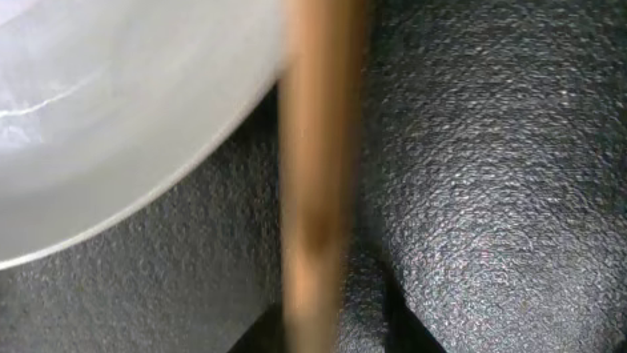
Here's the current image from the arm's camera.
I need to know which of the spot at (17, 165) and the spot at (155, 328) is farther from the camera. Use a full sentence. In this photo, of the spot at (17, 165) and the spot at (155, 328), the more distant one is the spot at (155, 328).
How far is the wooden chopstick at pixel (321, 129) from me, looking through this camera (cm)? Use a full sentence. From where the picture was taken, the wooden chopstick at pixel (321, 129) is about 7.9 cm away.
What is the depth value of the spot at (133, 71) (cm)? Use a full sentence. The z-distance from the camera to the spot at (133, 71) is 7.4 cm.
